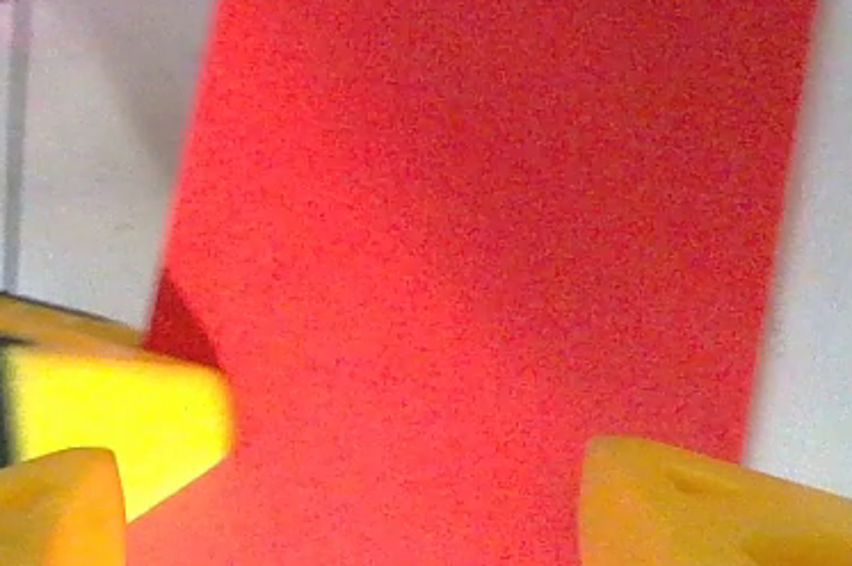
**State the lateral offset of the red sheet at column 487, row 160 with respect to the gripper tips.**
23 mm right

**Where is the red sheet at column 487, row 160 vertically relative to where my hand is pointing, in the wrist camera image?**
8 mm up

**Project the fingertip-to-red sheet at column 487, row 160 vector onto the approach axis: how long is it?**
61 mm

